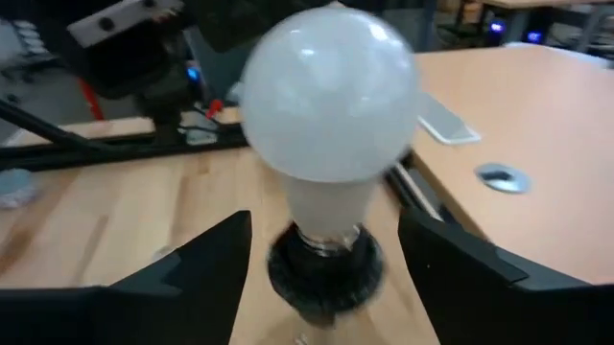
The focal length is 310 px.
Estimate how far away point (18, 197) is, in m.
0.467
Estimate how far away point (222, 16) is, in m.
0.139
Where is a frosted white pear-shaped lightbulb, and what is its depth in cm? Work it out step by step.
Pixel: (329, 100)
Edge pixels: (286, 20), (377, 177)
Size in the image = sqrt((377 - 286)^2 + (177 - 20)^2) = 181 px
Physical size ≈ 5.1 cm
Distance = focal length * physical size / size in the image = 310 * 5.1 / 181 = 8.7 cm
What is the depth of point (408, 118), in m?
0.086
